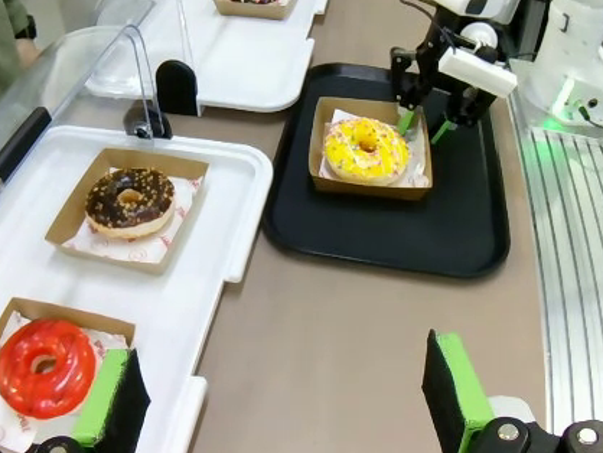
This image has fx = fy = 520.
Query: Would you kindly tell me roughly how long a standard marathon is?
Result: About 42.2 kilometres
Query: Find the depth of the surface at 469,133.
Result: 64.9 cm
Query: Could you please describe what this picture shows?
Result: Robot grippers are working at a counter where donuts in small cardboard boxes sit on white and black trays.
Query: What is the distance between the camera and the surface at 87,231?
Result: 51.2 cm
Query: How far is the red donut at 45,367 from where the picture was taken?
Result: 39.3 cm
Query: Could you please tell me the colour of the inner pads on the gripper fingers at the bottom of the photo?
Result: The inner pads on the gripper fingers are bright green.
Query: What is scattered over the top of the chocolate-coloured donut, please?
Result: Small golden-yellow sprinkles or bits
